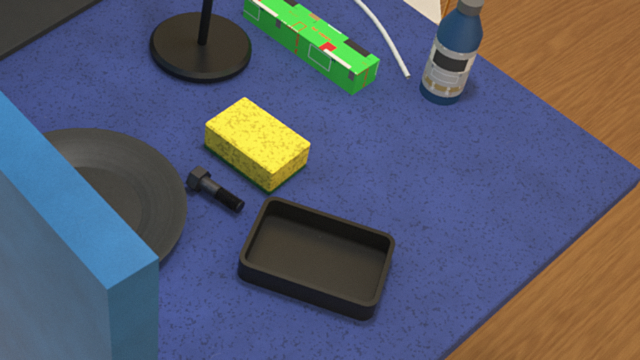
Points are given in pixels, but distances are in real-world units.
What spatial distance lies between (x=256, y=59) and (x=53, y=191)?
0.807m

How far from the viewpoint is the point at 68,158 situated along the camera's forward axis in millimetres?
906

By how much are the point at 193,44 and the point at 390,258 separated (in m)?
0.392

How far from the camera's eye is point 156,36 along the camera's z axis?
3.432ft

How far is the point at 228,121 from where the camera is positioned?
0.934m

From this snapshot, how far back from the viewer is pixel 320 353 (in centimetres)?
80.3

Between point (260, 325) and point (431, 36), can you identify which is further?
point (431, 36)

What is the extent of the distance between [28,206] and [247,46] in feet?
2.625

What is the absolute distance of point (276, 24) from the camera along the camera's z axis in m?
1.086

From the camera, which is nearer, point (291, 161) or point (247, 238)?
point (247, 238)

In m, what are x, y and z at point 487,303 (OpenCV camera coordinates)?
(0.176, 0.130, 0.872)

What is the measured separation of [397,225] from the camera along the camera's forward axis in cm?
92.4

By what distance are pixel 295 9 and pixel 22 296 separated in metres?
0.801

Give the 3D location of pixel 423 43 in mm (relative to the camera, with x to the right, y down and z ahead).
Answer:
(144, -188, 1148)

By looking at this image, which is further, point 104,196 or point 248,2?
point 248,2

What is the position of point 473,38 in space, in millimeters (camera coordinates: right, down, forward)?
(185, -169, 993)

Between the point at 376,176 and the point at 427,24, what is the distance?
313 millimetres

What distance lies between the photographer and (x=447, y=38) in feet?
3.269

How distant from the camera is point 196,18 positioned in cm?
108.0

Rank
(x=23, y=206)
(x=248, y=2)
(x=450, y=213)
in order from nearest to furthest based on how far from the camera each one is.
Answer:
(x=23, y=206), (x=450, y=213), (x=248, y=2)

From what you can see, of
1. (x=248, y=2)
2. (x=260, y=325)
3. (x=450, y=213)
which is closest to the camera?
(x=260, y=325)

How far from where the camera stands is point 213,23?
42.52 inches

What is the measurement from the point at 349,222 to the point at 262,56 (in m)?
0.305
